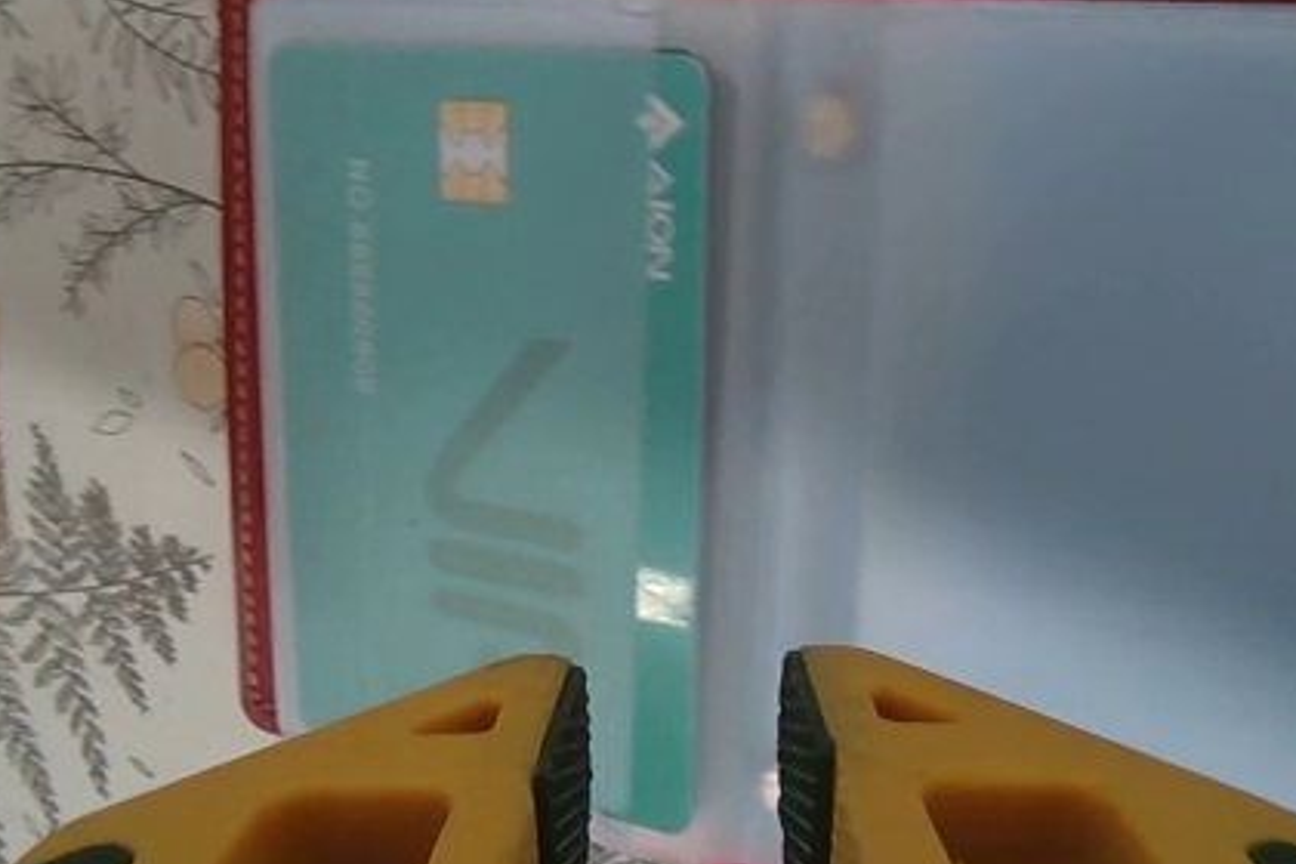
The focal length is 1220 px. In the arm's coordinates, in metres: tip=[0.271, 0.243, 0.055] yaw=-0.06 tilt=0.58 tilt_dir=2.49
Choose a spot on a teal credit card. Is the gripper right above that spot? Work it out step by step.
Teal credit card: at (486, 226)
Going straight down, the gripper lands at: (846, 564)
Error right in the picture: about -0.040 m
Error up in the picture: about 0.033 m
Picture right, in the arm's axes = (cos(yaw), sin(yaw)) = (cos(-0.06), sin(-0.06)) = (0.998, -0.060)
Picture up, in the arm's axes = (-sin(yaw), cos(yaw)) = (0.060, 0.998)
Move = error right * picture right + error up * picture up = -0.040 * (0.998, -0.060) + 0.033 * (0.060, 0.998) = (-0.038, 0.035) m
New position = tip + move = (0.271, 0.243) + (-0.038, 0.035) = (0.233, 0.278) m
Distance to move = sqrt((-0.038)^2 + 0.035^2) = 0.052 m
Lined up (within 0.02 m)? 0.052 >= 0.02, so no
